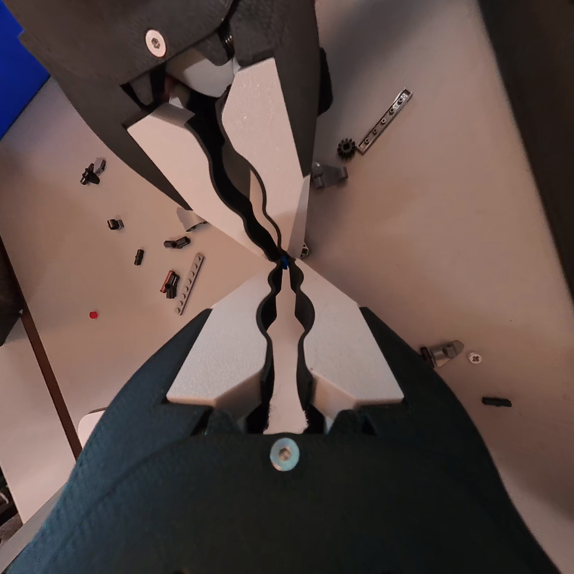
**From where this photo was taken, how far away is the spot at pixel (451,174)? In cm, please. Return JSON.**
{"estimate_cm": 16.9}

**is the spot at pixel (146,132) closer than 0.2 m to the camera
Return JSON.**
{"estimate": true}

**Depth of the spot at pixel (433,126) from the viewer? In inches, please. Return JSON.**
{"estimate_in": 6.6}

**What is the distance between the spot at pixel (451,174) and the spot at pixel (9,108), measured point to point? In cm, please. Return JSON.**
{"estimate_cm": 42.4}

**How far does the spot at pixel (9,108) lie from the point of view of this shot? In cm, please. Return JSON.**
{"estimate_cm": 24.9}

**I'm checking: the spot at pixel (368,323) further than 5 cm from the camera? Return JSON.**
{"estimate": true}

